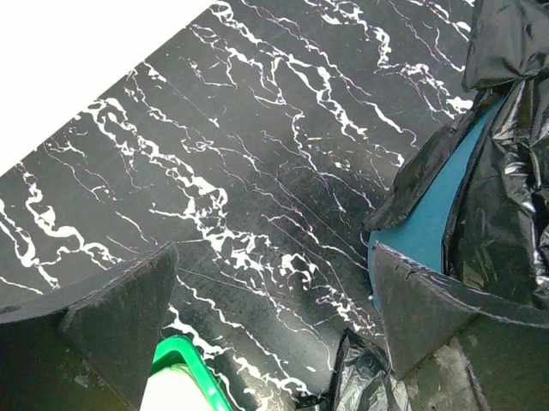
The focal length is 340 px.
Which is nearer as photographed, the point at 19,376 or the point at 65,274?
the point at 19,376

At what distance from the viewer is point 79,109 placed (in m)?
0.414

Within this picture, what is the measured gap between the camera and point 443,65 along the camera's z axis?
46.0 centimetres

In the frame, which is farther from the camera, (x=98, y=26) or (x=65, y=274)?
(x=98, y=26)

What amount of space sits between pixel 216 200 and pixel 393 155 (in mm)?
229

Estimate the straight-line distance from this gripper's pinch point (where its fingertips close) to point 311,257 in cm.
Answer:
24.5

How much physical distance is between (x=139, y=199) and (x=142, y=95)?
0.451ft

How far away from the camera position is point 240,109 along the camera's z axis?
428 millimetres

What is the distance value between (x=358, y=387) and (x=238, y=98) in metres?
0.366

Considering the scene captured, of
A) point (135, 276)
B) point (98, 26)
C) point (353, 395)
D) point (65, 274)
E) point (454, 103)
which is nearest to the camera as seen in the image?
point (135, 276)

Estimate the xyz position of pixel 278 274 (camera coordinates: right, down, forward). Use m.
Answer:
(0.003, 0.075, 0.381)

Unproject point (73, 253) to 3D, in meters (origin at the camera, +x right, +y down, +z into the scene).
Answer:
(-0.228, 0.050, 0.374)

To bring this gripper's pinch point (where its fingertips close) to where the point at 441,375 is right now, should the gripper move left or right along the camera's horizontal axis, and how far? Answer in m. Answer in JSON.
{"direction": "right", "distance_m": 0.045}

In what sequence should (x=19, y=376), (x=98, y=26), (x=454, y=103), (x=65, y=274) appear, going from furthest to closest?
(x=454, y=103)
(x=98, y=26)
(x=65, y=274)
(x=19, y=376)

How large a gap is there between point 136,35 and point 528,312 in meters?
0.507

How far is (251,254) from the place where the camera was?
38.5 cm

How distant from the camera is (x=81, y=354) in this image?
7.7 cm

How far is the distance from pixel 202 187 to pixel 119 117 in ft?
0.461

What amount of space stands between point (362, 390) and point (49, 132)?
1.530ft

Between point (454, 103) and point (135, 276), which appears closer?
point (135, 276)

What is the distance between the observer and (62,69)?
40.2 centimetres

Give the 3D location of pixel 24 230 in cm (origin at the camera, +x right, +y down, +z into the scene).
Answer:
(-28.6, 2.5, 37.7)

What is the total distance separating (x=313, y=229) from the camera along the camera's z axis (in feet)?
1.298

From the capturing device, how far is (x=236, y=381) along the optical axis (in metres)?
0.352

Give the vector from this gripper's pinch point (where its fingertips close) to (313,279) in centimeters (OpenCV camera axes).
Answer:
(4.5, 6.2, 23.3)

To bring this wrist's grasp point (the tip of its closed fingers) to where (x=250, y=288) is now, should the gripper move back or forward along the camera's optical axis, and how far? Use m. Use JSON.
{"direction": "forward", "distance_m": 0.226}

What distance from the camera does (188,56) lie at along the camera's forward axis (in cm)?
44.1
